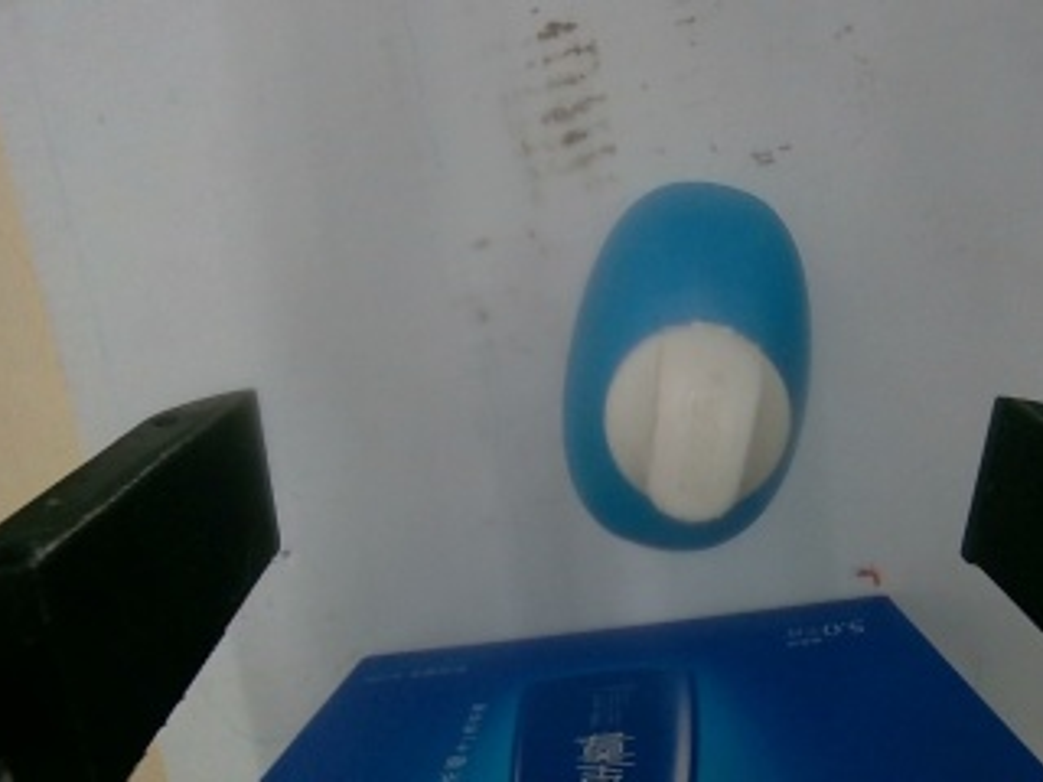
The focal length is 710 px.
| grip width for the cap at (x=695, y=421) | 0.034 m |
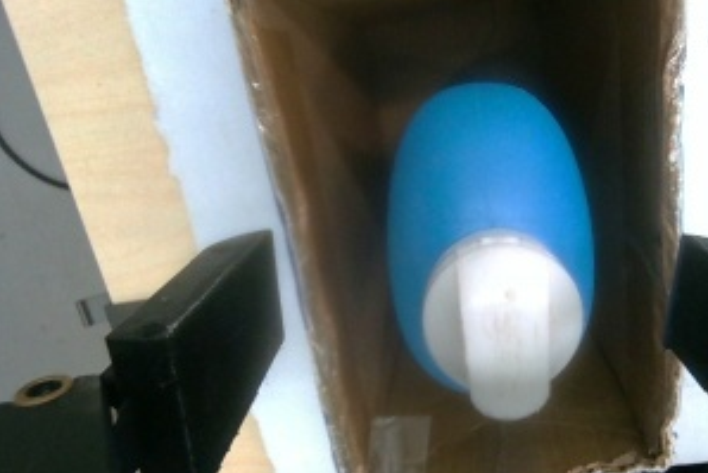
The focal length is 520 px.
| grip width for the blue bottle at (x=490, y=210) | 0.052 m |
